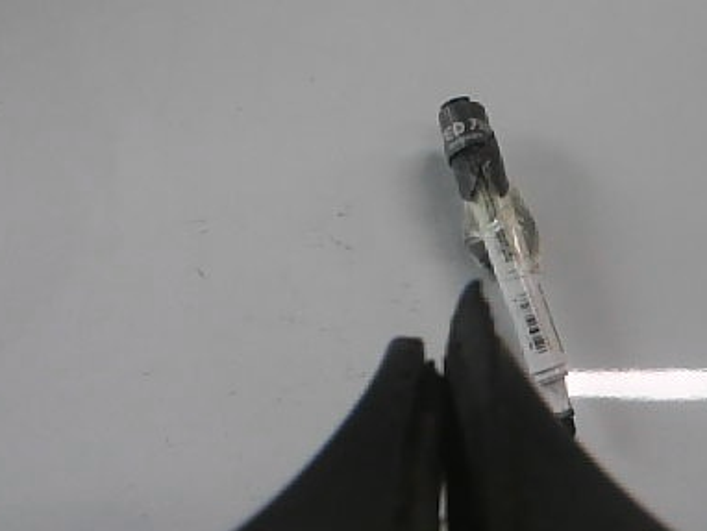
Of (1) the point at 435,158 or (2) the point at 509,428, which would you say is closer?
(2) the point at 509,428

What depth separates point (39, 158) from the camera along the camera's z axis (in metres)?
0.385

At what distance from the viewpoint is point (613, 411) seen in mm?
355

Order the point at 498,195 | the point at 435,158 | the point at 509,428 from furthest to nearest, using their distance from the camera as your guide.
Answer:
the point at 435,158
the point at 498,195
the point at 509,428

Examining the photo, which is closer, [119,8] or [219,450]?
[219,450]

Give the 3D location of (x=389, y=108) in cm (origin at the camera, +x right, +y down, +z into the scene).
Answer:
(1.5, -6.7, 38.2)

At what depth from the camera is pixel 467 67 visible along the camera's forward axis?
38.4 cm

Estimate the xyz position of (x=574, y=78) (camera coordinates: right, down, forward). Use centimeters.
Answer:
(9.5, -8.0, 38.0)

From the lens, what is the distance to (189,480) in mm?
360

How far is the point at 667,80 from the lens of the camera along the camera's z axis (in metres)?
0.378

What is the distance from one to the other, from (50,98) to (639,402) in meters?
0.270

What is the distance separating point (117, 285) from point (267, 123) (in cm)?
8.8

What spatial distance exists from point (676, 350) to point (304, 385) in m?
0.149

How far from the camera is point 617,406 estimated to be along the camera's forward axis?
0.356 meters

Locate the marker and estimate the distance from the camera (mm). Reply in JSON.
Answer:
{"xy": [500, 226], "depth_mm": 346}

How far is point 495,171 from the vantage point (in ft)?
1.136

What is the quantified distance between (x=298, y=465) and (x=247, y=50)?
0.565ft

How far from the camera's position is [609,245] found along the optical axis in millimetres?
367
